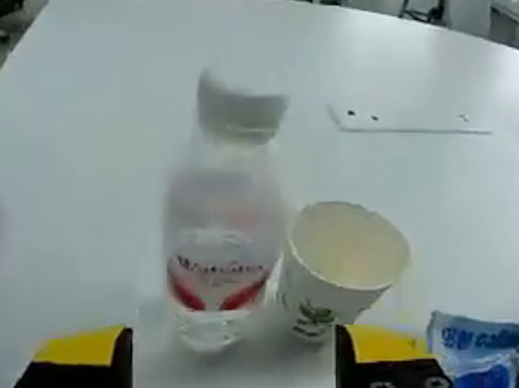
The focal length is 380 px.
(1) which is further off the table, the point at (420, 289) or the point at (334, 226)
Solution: The point at (334, 226)
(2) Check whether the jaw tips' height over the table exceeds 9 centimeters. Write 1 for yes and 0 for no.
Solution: 1
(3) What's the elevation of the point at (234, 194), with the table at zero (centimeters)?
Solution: 13.6 centimeters
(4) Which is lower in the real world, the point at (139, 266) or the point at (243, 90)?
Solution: The point at (139, 266)
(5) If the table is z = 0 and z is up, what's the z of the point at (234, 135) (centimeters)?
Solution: 16.0 centimeters
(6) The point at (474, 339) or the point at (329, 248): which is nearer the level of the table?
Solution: The point at (474, 339)
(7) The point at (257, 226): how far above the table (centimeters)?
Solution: 12.1 centimeters
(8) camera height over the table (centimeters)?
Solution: 23.2 centimeters
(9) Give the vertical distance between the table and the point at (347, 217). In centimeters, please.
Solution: 7.6 centimeters
